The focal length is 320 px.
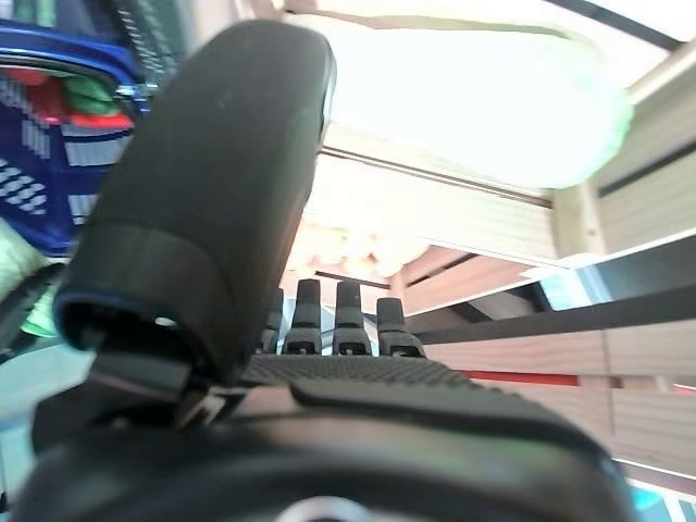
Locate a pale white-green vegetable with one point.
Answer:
(468, 98)

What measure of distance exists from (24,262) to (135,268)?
44.5 cm

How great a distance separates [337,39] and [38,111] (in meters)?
0.63

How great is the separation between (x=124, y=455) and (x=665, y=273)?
1.332ft

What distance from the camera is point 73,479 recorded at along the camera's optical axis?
4.4 cm

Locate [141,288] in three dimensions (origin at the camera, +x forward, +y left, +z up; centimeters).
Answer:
(4.9, 2.7, -0.4)

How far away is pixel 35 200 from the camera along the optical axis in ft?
1.81

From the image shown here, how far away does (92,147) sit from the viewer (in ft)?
2.20

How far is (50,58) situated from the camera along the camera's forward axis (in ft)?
0.95

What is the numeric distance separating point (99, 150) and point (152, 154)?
777mm

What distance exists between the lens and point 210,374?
5.8 cm

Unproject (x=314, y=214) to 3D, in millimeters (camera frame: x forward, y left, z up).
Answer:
(301, 6, 44)

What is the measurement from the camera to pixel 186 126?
6.0 cm

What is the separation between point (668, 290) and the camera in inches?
10.90

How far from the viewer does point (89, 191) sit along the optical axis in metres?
0.65
